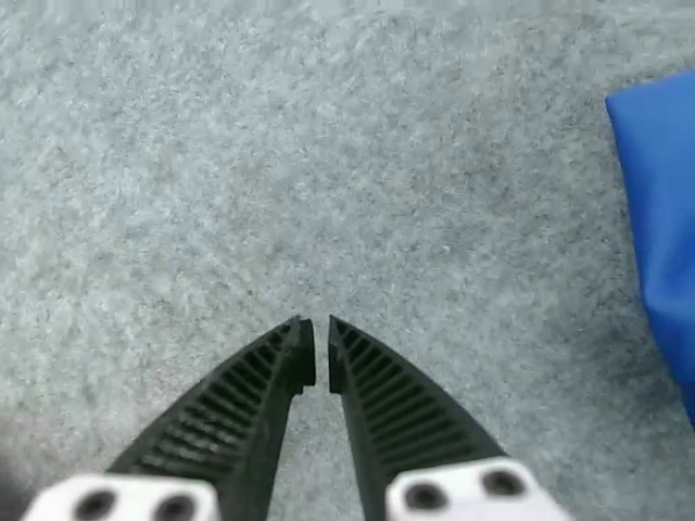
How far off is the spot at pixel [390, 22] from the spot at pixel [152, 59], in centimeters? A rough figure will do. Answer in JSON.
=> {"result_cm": 13}
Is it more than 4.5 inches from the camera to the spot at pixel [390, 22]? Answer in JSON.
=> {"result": true}
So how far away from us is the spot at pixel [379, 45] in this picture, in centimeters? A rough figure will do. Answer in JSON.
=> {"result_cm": 23}
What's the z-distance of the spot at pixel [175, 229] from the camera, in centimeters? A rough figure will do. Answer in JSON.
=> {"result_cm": 25}
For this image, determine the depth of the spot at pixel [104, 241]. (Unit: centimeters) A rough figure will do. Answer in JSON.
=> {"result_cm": 27}
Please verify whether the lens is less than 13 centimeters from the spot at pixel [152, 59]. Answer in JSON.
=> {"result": false}
